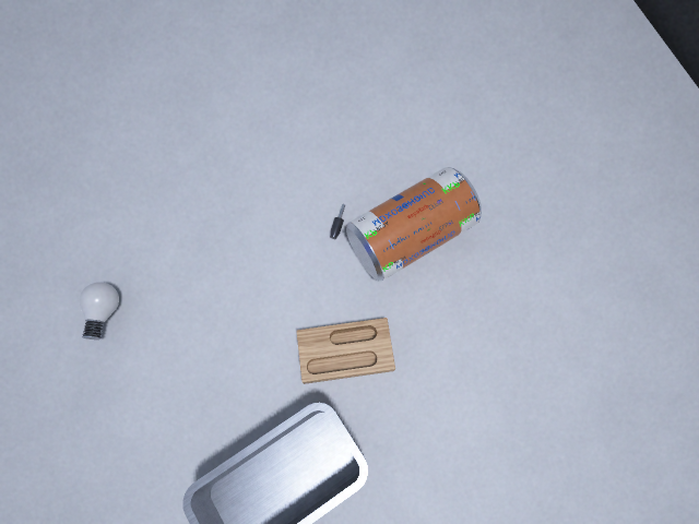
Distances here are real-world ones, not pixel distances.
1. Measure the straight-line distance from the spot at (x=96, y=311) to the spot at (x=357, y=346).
about 10 inches
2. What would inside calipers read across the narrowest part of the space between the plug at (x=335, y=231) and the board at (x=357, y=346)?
about 4 inches
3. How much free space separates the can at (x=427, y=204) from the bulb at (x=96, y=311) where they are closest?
about 9 inches
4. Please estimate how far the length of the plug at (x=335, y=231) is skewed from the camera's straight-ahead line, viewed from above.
about 18°
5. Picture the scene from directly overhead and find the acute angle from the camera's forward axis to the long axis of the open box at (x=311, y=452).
about 58°
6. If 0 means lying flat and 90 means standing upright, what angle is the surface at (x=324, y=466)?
about 0°
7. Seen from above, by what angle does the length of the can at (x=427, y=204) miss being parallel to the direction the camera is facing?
about 60°
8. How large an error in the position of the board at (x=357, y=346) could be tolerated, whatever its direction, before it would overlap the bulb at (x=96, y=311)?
about 7 inches
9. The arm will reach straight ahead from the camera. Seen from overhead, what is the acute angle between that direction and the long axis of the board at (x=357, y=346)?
about 84°
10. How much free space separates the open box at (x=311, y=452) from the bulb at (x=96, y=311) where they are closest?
about 7 inches
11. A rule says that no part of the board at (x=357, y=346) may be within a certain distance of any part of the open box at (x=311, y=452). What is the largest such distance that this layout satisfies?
about 1 inch
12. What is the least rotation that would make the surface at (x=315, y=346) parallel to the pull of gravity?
about 90°
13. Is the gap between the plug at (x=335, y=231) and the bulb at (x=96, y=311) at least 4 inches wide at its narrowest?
yes
